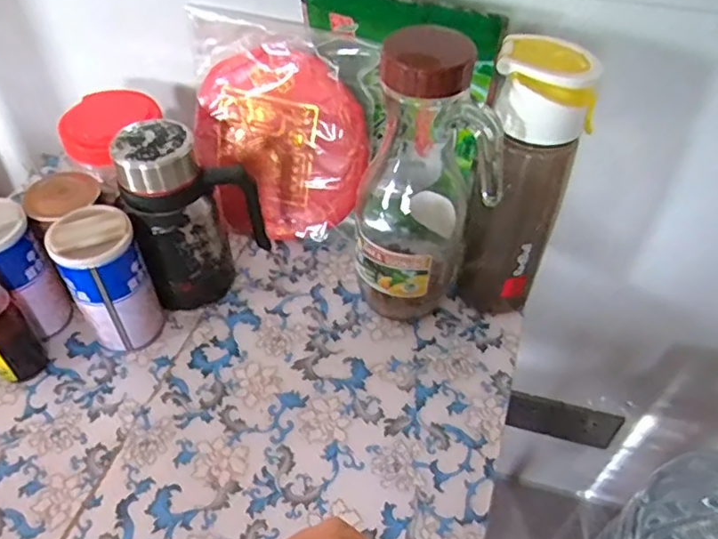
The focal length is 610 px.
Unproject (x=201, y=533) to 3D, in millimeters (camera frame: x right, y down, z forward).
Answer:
(-116, 194, 435)

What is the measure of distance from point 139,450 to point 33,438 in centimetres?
9.1

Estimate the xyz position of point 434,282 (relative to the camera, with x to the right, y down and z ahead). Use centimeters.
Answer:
(7.2, 1.3, 57.8)

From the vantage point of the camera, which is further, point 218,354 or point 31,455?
point 218,354

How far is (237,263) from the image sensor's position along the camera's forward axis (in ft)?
2.060

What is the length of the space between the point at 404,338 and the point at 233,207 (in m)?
0.226

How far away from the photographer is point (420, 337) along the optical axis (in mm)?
565

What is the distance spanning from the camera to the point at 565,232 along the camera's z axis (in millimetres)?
632

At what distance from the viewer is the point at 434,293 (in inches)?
22.89

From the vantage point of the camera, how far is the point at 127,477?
464mm

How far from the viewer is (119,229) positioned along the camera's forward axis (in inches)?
18.95

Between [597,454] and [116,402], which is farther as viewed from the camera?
[597,454]

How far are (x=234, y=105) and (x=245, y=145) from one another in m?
0.038

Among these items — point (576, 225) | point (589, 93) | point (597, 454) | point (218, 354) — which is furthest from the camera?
point (597, 454)

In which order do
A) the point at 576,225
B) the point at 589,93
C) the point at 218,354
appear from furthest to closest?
the point at 576,225 > the point at 218,354 > the point at 589,93

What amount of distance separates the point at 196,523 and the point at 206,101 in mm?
390

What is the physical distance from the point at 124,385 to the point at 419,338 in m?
0.268

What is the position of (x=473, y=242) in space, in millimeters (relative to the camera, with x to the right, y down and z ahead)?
(109, -25, 582)

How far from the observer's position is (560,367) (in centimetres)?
78.4

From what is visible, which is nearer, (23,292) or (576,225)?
(23,292)

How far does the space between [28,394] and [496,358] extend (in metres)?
0.413

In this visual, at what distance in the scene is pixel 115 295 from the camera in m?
0.494

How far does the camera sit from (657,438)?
84.2 cm
